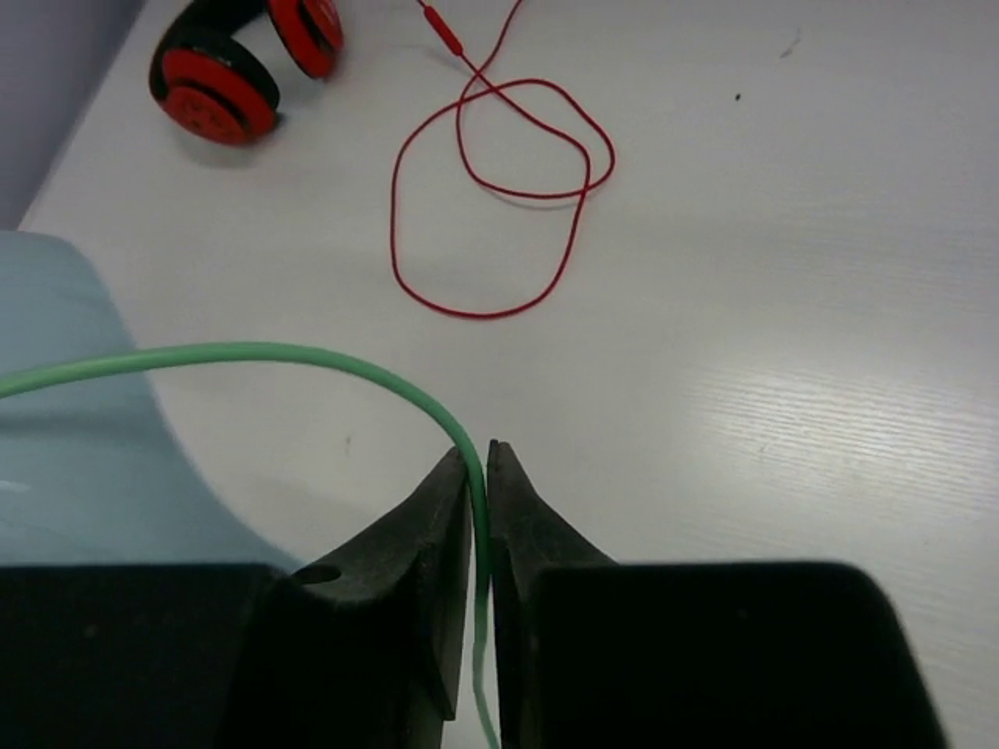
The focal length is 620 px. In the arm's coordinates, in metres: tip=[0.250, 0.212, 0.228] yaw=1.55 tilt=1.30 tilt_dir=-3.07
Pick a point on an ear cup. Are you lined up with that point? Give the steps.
Ear cup: pixel (306, 24)
Going straight down, the gripper lands at: (614, 562)
Offset right in the image ≈ -0.187 m
Offset up in the image ≈ 0.390 m
Image right, in the arm's axes = (cos(yaw), sin(yaw)) = (cos(1.55), sin(1.55)) = (0.021, 1.000)
Image up, in the arm's axes = (-sin(yaw), cos(yaw)) = (-1.000, 0.021)
Move = offset right × image right + offset up × image up = -0.187 × (0.021, 1.000) + 0.390 × (-1.000, 0.021) = (-0.394, -0.179) m
Target = tip + move = (0.250, 0.212) + (-0.394, -0.179) = (-0.144, 0.033) m
Distance to move = √((-0.394)² + (-0.179)²) = 0.433 m
Lined up (within 0.02 m)? 0.433 ≥ 0.02, so no
